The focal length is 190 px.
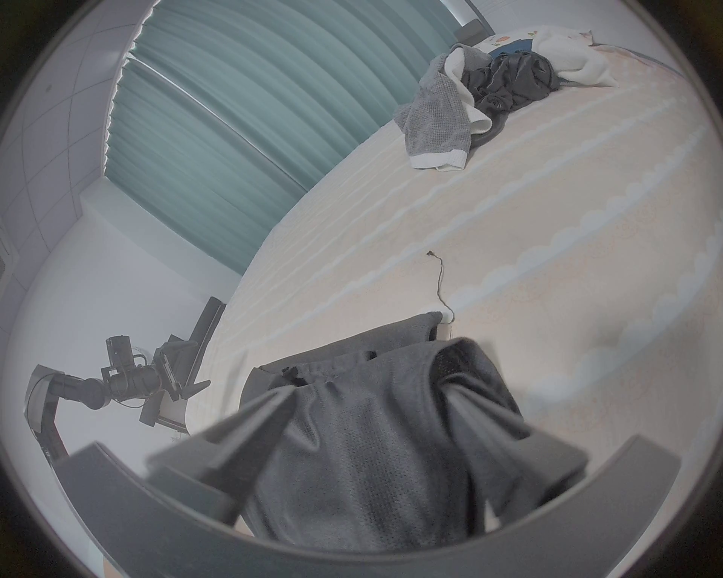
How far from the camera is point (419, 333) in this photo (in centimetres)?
12.2

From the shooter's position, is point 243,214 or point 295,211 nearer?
point 295,211

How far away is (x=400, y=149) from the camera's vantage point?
39.6 cm

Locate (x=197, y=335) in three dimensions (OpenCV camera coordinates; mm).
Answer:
(-1856, 521, 1783)

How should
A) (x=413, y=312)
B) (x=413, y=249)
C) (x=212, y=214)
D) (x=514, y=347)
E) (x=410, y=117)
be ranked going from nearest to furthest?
1. (x=514, y=347)
2. (x=413, y=312)
3. (x=413, y=249)
4. (x=410, y=117)
5. (x=212, y=214)

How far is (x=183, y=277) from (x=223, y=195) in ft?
3.700

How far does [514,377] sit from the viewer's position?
0.268 feet

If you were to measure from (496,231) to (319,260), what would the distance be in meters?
0.282

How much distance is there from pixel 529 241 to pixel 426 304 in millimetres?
91

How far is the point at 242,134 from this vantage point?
1134mm

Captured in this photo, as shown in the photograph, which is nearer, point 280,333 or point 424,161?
point 424,161

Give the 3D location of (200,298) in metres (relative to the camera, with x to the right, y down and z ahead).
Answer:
(-1.964, 0.110, 1.965)

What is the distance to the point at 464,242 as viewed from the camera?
0.152m

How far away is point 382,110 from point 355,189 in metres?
1.169

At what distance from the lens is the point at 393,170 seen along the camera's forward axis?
0.349 metres

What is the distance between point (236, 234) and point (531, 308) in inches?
96.20

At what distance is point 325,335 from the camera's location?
8.55 inches

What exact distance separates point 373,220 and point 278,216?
5.901 feet

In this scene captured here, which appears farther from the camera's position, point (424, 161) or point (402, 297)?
point (424, 161)

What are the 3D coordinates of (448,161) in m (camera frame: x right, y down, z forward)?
(0.115, -0.168, 0.217)

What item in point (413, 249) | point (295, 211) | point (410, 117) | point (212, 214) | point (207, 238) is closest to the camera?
point (413, 249)

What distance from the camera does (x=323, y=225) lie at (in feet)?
1.494

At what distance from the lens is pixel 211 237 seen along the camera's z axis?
6.311 feet
